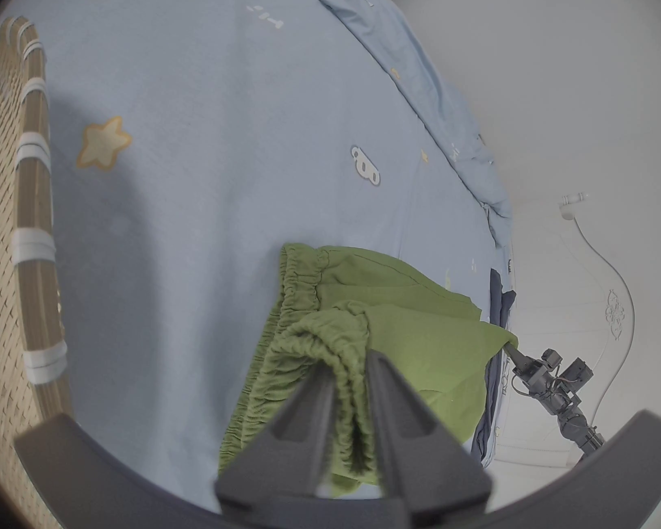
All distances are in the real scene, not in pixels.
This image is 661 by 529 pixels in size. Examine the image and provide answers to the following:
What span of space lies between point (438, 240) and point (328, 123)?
0.25 metres

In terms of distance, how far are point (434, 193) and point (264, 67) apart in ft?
1.06

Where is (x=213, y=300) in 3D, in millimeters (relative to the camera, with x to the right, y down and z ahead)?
(-68, 21, 114)

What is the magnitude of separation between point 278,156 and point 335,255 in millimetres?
89

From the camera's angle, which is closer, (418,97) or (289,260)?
(289,260)

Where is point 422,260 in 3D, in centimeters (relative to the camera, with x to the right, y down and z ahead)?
(12.8, -0.5, 27.5)

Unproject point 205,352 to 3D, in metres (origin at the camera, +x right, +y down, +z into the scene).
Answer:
(-0.072, 0.051, 0.107)

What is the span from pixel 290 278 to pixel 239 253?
0.118 ft

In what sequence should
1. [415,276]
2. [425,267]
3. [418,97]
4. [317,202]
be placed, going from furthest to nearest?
1. [418,97]
2. [425,267]
3. [415,276]
4. [317,202]

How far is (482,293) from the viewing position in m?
0.49

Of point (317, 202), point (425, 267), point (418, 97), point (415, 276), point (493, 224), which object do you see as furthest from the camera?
point (493, 224)

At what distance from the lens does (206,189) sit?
0.378 ft

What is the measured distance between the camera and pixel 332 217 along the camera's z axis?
0.18 metres

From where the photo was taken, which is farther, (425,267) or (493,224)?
(493,224)

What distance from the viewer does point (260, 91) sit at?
0.457 feet

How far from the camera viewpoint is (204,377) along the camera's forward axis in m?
0.10

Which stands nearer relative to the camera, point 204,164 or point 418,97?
point 204,164

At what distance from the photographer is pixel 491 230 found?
698 millimetres

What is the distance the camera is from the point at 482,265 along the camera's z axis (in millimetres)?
517

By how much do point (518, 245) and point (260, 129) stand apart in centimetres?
138.5

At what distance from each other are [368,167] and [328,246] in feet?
0.38

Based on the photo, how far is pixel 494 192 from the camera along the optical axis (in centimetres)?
57.8

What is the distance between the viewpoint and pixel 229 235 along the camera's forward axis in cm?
12.3
